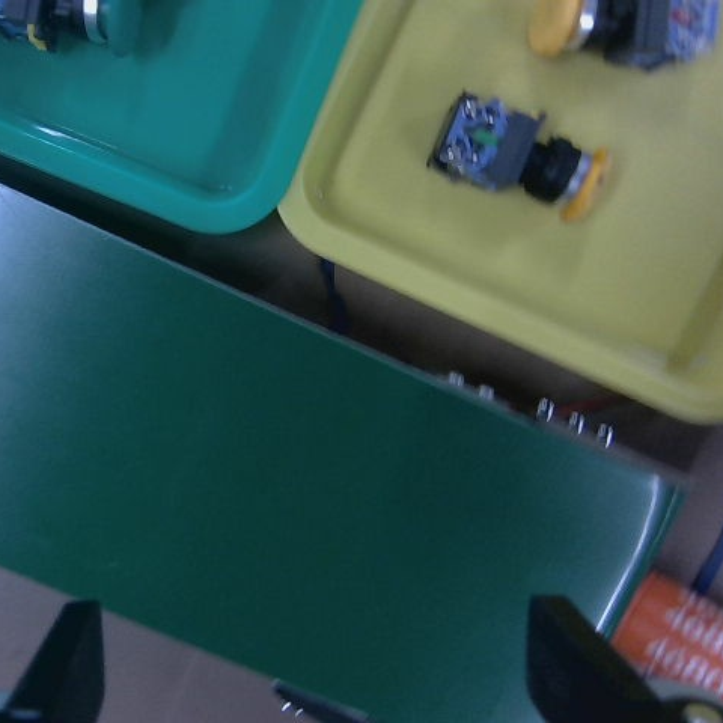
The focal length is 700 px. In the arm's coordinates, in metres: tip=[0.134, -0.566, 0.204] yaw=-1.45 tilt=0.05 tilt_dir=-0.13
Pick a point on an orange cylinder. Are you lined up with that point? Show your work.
Orange cylinder: pixel (675, 636)
Spot straight below the gripper: (285, 489)
Offset right in the image ≈ 0.186 m
Offset up in the image ≈ -0.083 m
Image right, in the arm's axes = (cos(yaw), sin(yaw)) = (cos(-1.45), sin(-1.45)) = (0.121, -0.993)
Image up, in the arm's axes = (-sin(yaw), cos(yaw)) = (0.993, 0.121)
Move = offset right × image right + offset up × image up = 0.186 × (0.121, -0.993) + (-0.083) × (0.993, 0.121) = (-0.060, -0.195) m
New position = tip + move = (0.134, -0.566) + (-0.060, -0.195) = (0.074, -0.761) m
Distance to move = √((-0.060)² + (-0.195)²) = 0.204 m
Lined up (within 0.02 m)? 0.204 ≥ 0.02, so no
